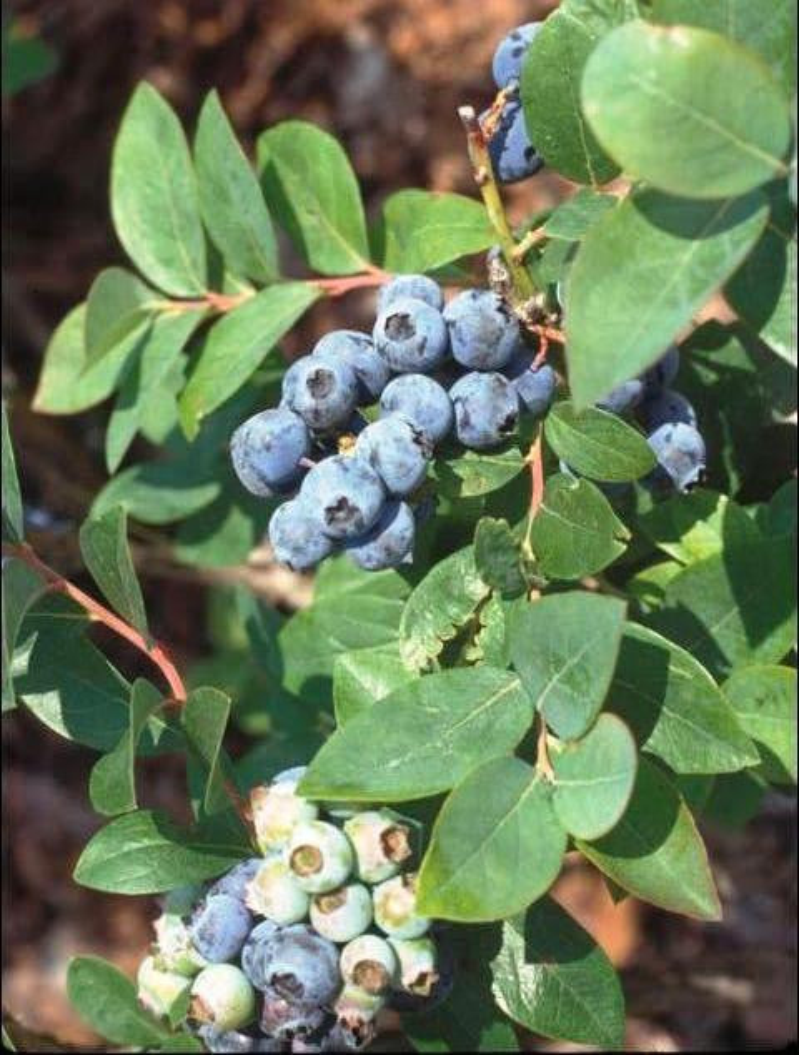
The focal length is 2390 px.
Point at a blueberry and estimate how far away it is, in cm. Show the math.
Position in the image: (270, 451)
Opposite edges: (252, 491), (288, 410)
Span in pixels = sqrt((288 - 252)**2 + (491 - 410)**2) = 89 px
True span ~ 1.6 cm
Distance from the camera = focal length * true span / span in pixels = 2390 * 1.6 / 89 = 43.0 cm
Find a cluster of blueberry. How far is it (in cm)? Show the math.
Position in the image: (413, 418)
Opposite edges: (270, 525), (510, 308)
Span in pixels = sqrt((510 - 270)**2 + (525 - 308)**2) = 324 px
True span ~ 5.8 cm
Distance from the camera = focal length * true span / span in pixels = 2390 * 5.8 / 324 = 42.8 cm
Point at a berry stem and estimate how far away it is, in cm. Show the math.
Position in the image: (495, 203)
Opposite edges: (463, 107), (525, 302)
Span in pixels = sqrt((525 - 463)**2 + (302 - 107)**2) = 205 px
True span ~ 3.8 cm
Distance from the camera = focal length * true span / span in pixels = 2390 * 3.8 / 205 = 44.3 cm
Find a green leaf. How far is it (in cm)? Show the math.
Position in the image: (421, 738)
Opposite edges: (302, 789), (525, 693)
Span in pixels = sqrt((525 - 302)**2 + (789 - 693)**2) = 243 px
True span ~ 4.2 cm
Distance from the camera = focal length * true span / span in pixels = 2390 * 4.2 / 243 = 41.3 cm
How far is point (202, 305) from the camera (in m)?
0.539
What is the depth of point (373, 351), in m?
0.433
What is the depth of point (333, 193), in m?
0.520
